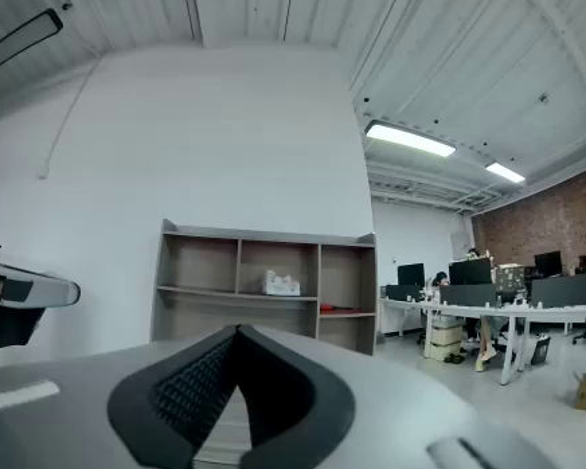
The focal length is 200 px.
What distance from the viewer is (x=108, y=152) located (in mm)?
763

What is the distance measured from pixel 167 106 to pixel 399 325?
4.92m

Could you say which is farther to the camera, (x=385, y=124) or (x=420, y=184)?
(x=420, y=184)

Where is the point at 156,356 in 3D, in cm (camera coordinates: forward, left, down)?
(5.7, 4.7, 4.6)

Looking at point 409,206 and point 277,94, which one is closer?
point 277,94

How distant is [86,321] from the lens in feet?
1.92

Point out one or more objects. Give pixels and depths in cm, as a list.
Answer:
- pack (280, 285): 75.7 cm

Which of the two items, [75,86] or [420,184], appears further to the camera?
[420,184]

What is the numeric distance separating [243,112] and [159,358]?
3.990 ft

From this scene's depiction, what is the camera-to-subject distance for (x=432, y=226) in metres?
4.49

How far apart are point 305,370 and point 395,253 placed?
4.57 m

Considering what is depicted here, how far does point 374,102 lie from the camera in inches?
76.95

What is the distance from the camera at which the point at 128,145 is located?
80.2cm

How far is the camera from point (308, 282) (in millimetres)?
873

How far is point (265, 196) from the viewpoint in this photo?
92.4cm

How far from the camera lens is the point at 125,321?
0.65m

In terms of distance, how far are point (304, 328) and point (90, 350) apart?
99.6 centimetres

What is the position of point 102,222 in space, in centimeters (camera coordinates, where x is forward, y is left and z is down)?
(69.7, 89.3, -5.4)
